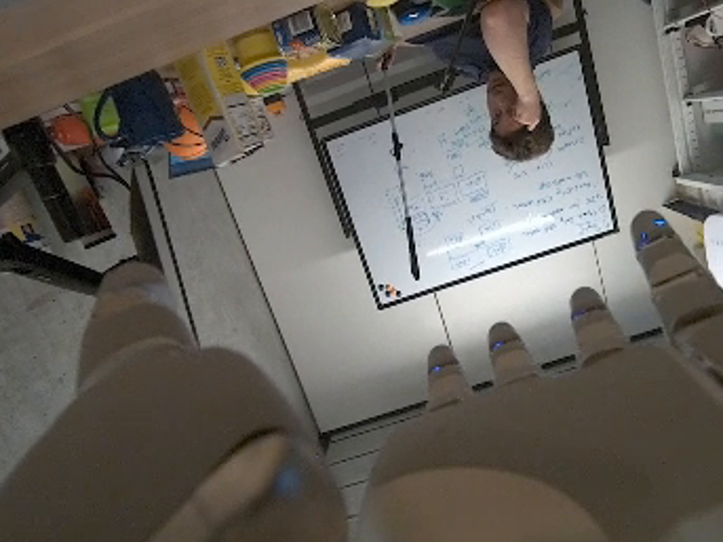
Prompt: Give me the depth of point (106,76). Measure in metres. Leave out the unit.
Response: 0.612

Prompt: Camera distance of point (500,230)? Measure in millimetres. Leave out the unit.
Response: 2132

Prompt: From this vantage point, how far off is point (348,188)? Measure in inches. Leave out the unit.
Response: 86.6

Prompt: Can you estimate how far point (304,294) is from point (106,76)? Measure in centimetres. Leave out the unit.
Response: 207.4

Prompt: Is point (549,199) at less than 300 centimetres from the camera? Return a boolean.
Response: True

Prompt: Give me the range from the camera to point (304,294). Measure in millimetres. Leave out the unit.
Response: 2659

